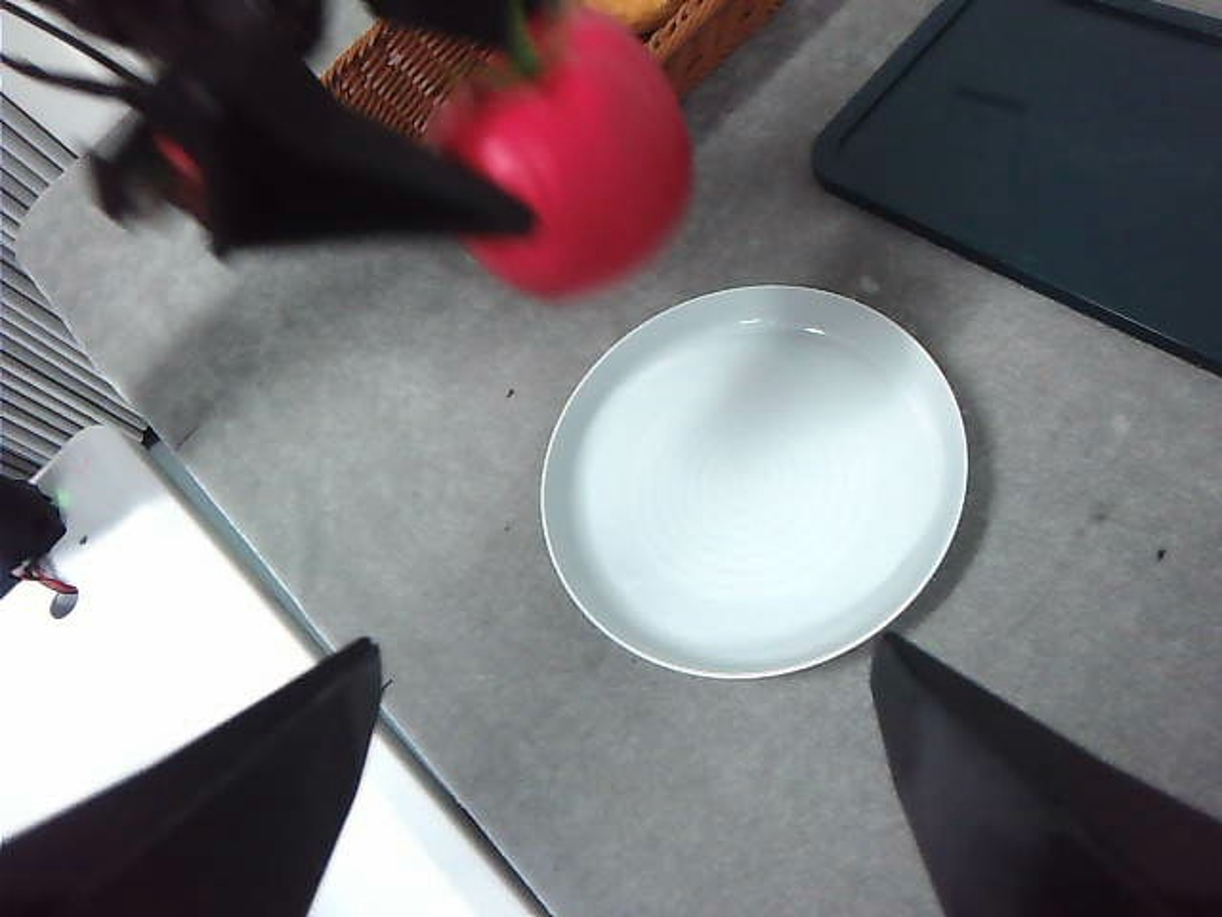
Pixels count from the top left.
Question: In the real world, how wide is the white plate? A rough figure will do. Answer in a sentence.
Answer: My estimate is 18 centimeters.

Question: Which lies at the greater depth: the black tray or the tomato? Answer in a sentence.
Answer: The black tray is deeper.

